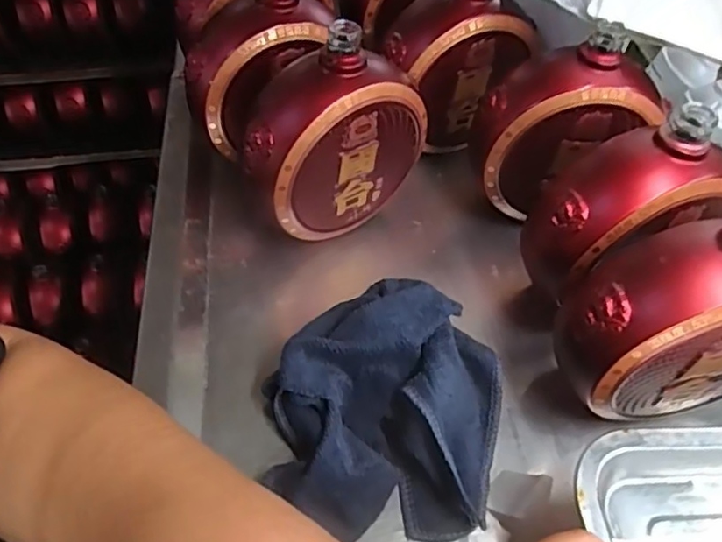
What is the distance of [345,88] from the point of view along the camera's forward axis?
1.251 ft

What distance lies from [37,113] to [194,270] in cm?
84.2

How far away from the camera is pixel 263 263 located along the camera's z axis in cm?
46.6

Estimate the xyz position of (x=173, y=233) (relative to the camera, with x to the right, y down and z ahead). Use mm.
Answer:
(-143, -29, 461)

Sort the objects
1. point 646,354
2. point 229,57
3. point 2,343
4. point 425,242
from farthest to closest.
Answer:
point 425,242, point 229,57, point 646,354, point 2,343

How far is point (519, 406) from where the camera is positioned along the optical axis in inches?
15.80

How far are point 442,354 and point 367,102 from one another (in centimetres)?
16.6

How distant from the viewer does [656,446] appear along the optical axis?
31.5 cm

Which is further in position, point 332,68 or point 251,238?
point 251,238

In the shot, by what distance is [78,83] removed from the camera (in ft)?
3.38

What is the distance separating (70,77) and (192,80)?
26.41 inches

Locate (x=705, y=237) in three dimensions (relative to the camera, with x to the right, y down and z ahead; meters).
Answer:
(0.180, -0.017, 0.326)

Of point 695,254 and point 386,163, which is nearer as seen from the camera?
point 695,254

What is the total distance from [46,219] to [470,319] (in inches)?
34.57

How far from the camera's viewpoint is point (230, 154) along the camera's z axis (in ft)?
1.60

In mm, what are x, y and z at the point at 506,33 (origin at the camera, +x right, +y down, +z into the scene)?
(111, -183, 474)

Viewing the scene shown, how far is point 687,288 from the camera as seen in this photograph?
1.087 ft

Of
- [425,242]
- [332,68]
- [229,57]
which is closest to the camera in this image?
[332,68]

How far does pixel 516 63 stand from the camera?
488mm

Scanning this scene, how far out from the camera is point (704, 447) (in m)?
0.32

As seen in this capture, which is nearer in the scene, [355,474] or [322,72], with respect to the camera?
[355,474]

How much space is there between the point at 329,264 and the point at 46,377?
253 millimetres

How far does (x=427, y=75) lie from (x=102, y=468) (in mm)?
372
